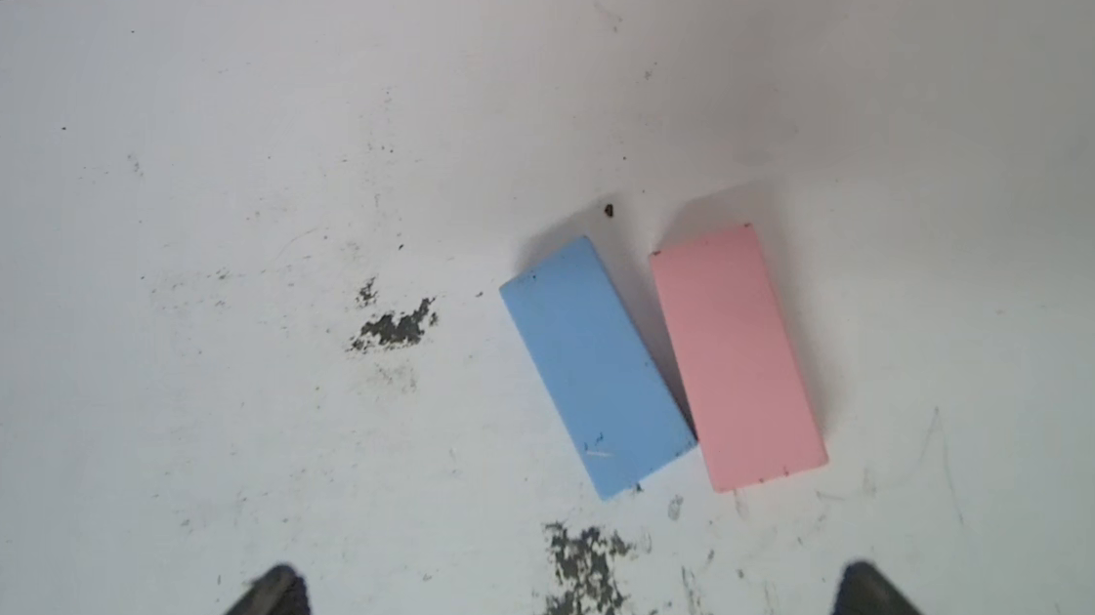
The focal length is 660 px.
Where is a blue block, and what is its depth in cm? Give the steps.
Position in the image: (624, 424)
Edges: (548, 392), (642, 343)
Size in pixels = sqrt((642 - 548)^2 + (392 - 343)^2) = 106 px
Real size ≈ 2.8 cm
Distance = focal length * real size / size in pixels = 660 * 2.8 / 106 = 17.4 cm
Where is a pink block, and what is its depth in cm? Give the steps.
Position in the image: (742, 380)
Edges: (681, 376), (790, 342)
Size in pixels = sqrt((790 - 681)^2 + (376 - 342)^2) = 114 px
Real size ≈ 2.9 cm
Distance = focal length * real size / size in pixels = 660 * 2.9 / 114 = 16.8 cm
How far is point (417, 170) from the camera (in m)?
0.21
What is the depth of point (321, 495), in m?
0.20
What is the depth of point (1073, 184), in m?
0.18
